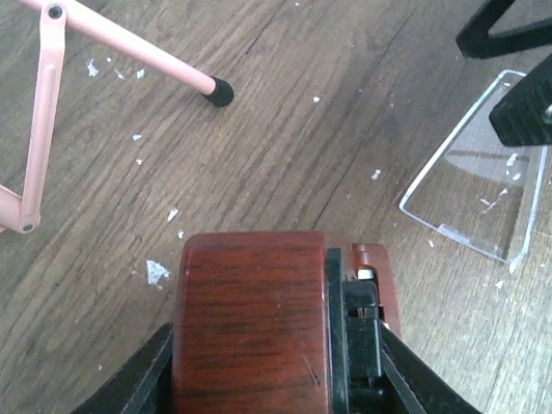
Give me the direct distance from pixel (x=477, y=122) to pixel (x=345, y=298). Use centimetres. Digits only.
27
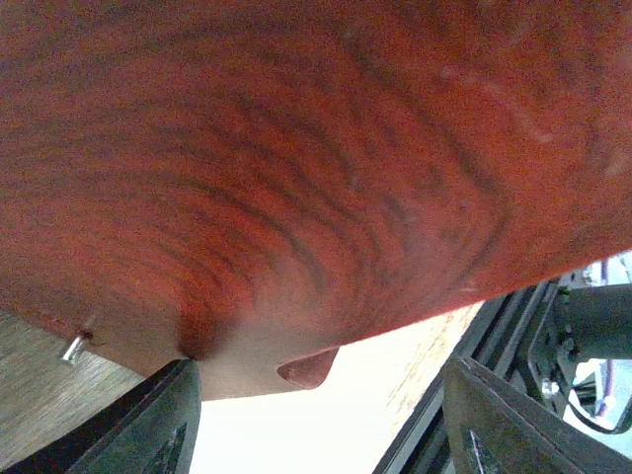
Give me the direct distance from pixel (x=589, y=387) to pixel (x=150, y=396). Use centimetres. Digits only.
44
